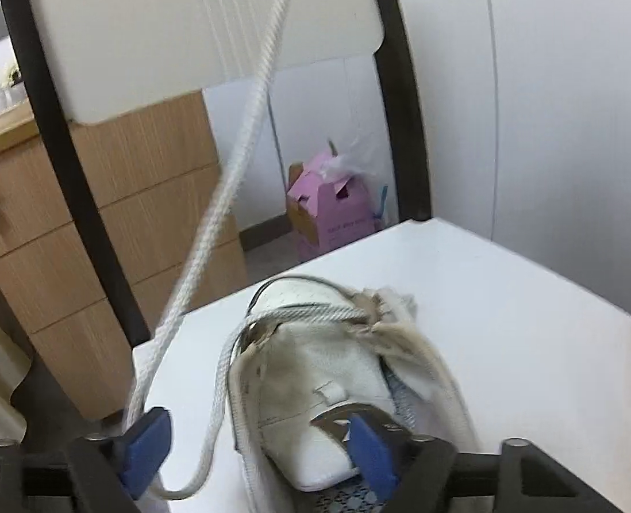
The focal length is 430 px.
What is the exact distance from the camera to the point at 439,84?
0.645 meters

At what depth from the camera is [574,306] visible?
0.312 metres

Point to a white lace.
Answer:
(241, 159)

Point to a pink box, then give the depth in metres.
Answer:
[327,211], 0.871 metres

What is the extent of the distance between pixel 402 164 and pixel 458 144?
0.866 feet

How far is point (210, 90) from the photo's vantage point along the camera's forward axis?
1067 millimetres

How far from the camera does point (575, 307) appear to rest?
31.1 centimetres

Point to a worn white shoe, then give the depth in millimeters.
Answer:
(322, 366), 192 millimeters

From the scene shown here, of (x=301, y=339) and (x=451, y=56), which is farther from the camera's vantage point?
(x=451, y=56)

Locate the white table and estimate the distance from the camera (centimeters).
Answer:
(522, 344), 28.8 centimeters

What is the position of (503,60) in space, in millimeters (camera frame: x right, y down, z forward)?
(271, -281, 522)

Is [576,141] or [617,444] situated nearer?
[617,444]

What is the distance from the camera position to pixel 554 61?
0.455 m

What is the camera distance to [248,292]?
0.389 meters

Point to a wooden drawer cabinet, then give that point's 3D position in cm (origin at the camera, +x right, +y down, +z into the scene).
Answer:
(152,217), at (-25.6, -6.7, 64.7)

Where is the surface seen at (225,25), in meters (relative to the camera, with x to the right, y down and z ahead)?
(-0.067, -0.195, 0.316)

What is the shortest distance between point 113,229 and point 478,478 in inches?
25.37

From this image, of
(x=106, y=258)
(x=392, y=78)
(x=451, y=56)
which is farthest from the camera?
(x=451, y=56)

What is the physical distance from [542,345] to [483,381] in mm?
62

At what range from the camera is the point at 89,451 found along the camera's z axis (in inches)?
3.15

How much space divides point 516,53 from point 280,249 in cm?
91.2

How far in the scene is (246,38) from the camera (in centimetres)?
32.8
